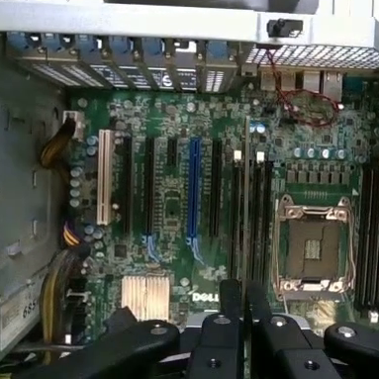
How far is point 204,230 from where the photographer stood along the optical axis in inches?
14.59

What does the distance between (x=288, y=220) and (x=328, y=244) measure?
46 mm

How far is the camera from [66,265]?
298 millimetres

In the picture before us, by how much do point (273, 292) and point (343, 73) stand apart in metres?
0.21

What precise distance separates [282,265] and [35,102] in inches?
10.28

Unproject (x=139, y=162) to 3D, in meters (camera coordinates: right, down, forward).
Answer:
(-0.046, -0.025, 0.367)

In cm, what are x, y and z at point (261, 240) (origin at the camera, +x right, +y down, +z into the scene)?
(6.9, 4.9, 36.9)

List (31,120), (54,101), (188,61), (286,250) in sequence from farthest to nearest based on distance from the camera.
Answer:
(286,250) > (54,101) > (31,120) > (188,61)

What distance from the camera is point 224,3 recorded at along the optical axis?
36.5 centimetres

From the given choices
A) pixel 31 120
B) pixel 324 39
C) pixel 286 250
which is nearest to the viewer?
pixel 324 39

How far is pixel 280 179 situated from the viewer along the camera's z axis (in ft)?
1.20

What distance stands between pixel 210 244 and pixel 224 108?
129 mm

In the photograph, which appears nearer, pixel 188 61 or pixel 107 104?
pixel 188 61

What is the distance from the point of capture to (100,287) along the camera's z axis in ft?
1.24

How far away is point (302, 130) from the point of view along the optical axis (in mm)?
360

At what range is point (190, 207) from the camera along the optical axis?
365 mm

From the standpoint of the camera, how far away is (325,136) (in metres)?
0.36

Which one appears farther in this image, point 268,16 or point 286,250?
point 286,250

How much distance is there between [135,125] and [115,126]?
1.9cm

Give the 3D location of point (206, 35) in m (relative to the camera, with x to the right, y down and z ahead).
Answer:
(0.009, -0.083, 0.209)

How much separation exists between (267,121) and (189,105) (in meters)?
0.07

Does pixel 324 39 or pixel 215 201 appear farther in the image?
pixel 215 201

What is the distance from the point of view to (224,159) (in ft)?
1.20
